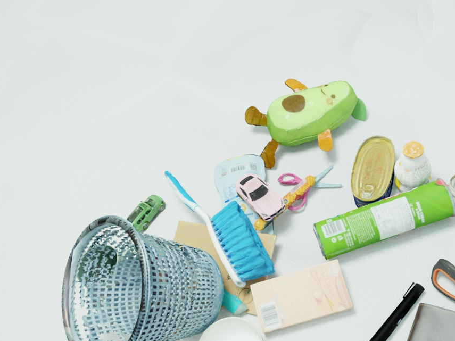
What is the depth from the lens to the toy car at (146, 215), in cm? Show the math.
Edge pixels: (160, 197), (133, 227)
Physical size parallel to the image plane ≈ 8.3 cm
Apparent size = √((160 - 133)² + (227 - 197)²) = 40 px
Focal length ≈ 490 px
Distance from the camera = focal length × physical size / apparent size = 490 × 8.3 / 40 = 101.7 cm
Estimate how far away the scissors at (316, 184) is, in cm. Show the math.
Edge pixels: (283, 200), (341, 185)
Physical size parallel to the image plane ≈ 11.9 cm
Apparent size = √((341 - 283)² + (200 - 185)²) = 60 px
Distance from the camera = focal length × physical size / apparent size = 490 × 11.9 / 60 = 97.2 cm
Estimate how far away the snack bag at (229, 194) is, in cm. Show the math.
Edge pixels: (249, 154), (261, 233)
Physical size parallel to the image plane ≈ 15.8 cm
Apparent size = √((261 - 249)² + (233 - 154)²) = 80 px
Distance from the camera = focal length × physical size / apparent size = 490 × 15.8 / 80 = 96.8 cm
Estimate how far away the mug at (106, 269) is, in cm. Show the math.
Edge pixels: (77, 268), (138, 268)
Physical size parallel to the image plane ≈ 11.5 cm
Apparent size = 138 - 77 = 61 px
Distance from the camera = focal length × physical size / apparent size = 490 × 11.5 / 61 = 92.4 cm
